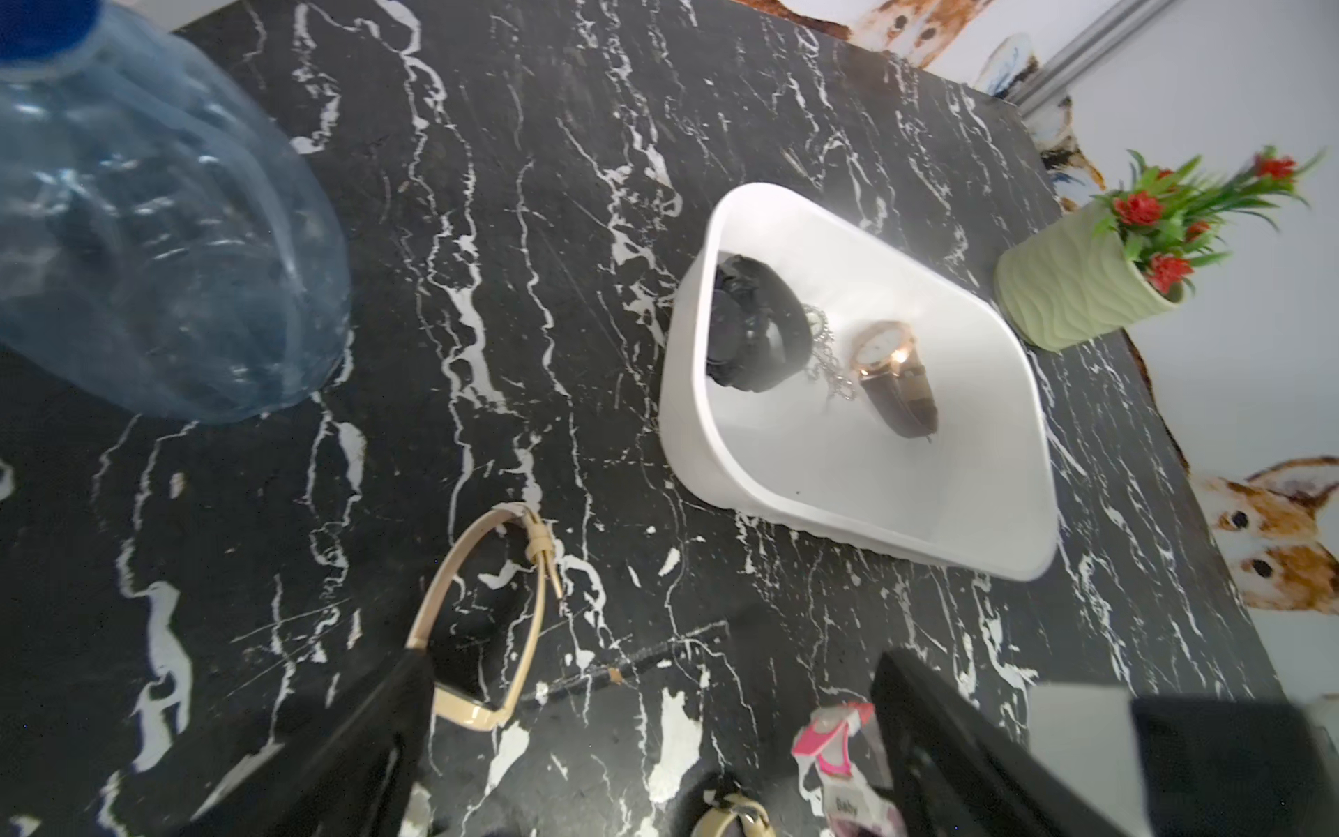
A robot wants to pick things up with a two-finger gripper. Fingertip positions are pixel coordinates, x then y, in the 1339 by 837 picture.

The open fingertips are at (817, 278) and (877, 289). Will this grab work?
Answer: No

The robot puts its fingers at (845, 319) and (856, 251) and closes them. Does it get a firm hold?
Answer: Yes

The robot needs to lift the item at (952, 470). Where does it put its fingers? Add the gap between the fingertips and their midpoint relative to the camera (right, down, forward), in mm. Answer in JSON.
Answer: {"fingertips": [[729, 578], [822, 480]], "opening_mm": 73, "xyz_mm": [58, 51, 219]}

